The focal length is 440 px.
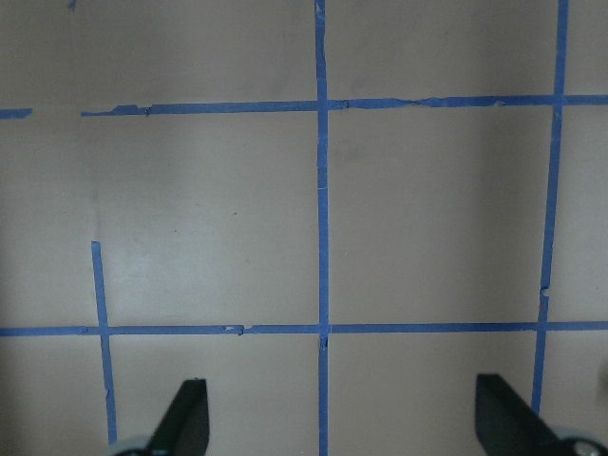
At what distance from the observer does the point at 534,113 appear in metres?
0.444

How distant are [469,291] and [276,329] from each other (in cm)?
21.5

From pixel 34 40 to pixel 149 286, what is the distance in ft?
0.907

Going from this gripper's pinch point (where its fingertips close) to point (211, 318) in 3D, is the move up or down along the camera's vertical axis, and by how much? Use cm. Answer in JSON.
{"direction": "down", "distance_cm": 4.1}

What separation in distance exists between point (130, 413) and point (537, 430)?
505 millimetres

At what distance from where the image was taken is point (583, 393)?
0.497 m

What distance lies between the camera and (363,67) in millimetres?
439

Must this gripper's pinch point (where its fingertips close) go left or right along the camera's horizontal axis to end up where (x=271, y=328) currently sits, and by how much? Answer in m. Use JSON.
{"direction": "left", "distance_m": 0.050}

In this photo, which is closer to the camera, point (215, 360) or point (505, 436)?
point (505, 436)

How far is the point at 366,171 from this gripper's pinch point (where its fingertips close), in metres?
0.325

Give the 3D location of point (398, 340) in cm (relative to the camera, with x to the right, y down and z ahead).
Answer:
(10.4, 12.3, 49.0)

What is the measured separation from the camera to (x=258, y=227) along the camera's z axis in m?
0.471

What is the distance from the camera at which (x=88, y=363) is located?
0.502m

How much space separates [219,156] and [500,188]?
11.54 inches

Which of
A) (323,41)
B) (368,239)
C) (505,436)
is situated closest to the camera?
(505,436)

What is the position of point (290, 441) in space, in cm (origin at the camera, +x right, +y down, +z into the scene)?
(-1.7, 24.7, 51.5)

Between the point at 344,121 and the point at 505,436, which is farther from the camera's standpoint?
the point at 344,121

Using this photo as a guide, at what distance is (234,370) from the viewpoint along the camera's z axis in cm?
50.0

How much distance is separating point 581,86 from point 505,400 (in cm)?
42.6

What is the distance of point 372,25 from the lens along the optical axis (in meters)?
0.432

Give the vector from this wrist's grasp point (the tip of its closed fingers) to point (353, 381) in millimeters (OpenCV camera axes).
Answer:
(43, 114, 339)

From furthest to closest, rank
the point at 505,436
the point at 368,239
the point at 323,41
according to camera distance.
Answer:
the point at 368,239, the point at 323,41, the point at 505,436

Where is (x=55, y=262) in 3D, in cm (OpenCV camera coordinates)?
(-27.3, 3.6, 48.3)

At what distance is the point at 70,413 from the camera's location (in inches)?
20.21

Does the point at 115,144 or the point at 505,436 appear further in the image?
the point at 115,144

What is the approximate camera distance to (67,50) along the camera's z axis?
17.45 inches

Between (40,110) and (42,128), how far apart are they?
0.018 metres
